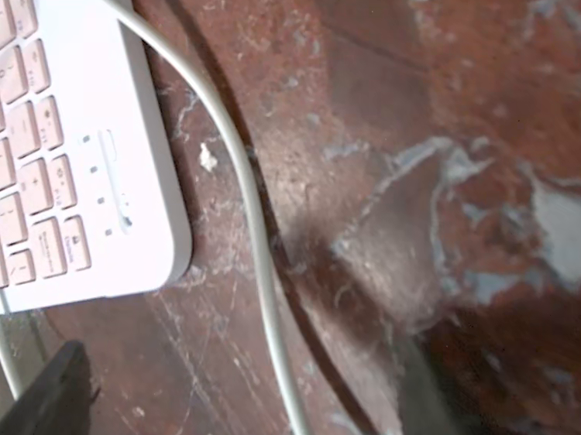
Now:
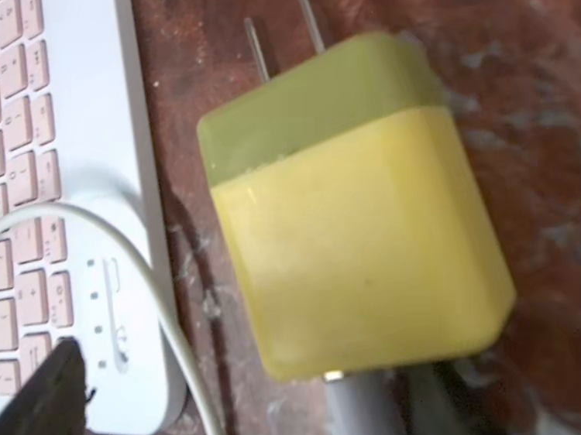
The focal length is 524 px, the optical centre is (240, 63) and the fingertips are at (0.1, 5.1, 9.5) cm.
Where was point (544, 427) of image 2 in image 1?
[540, 198]
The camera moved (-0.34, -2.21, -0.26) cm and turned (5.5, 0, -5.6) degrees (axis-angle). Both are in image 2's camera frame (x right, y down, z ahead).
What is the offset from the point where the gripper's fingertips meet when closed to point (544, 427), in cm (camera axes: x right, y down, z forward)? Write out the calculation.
In image 1: (540, 198)
Lens distortion: small, but non-square pixels can throw off triangulation
Depth ≈ 8.5 cm
Right of the camera ≈ 5.0 cm
Down from the camera ≈ 5.5 cm
From the fingertips = (right, down, depth) - fingertips = (5.0, 5.5, 8.5) - (0.1, 5.1, 9.5) = (4.9, 0.4, -1.0) cm
Would closing now pinch that exact spot? maybe
